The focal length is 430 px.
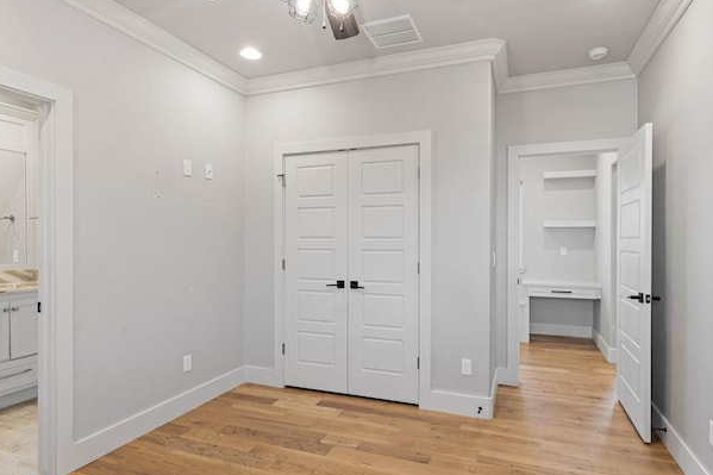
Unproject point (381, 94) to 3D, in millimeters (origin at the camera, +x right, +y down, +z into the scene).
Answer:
(205, -1171, 3506)

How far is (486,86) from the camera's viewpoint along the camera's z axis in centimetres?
320

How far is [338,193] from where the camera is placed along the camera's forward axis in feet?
11.9

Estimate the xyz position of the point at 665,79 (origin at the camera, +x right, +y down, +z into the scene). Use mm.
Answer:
(2074, -1061, 2876)

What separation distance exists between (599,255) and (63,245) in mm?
5632

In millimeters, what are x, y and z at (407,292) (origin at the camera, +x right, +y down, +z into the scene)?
(411, 439, 3413)

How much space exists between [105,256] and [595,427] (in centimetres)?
347

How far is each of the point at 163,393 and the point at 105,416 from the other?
460mm

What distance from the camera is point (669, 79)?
9.21 feet

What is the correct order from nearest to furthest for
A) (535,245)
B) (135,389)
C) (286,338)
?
1. (135,389)
2. (286,338)
3. (535,245)

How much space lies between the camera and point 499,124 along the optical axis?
397 centimetres

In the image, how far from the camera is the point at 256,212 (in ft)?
12.9

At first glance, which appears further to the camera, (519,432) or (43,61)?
(519,432)

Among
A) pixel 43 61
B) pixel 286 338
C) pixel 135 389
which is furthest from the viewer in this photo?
pixel 286 338

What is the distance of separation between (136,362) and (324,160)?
2.09 m

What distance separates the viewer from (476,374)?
125 inches

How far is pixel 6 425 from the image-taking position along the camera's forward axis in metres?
2.98

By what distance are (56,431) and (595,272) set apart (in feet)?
19.4

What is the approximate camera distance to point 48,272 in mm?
2315

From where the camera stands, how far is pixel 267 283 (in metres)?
3.88

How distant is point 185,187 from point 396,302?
1886 mm

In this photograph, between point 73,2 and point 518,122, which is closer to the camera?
point 73,2

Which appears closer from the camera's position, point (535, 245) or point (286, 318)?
point (286, 318)
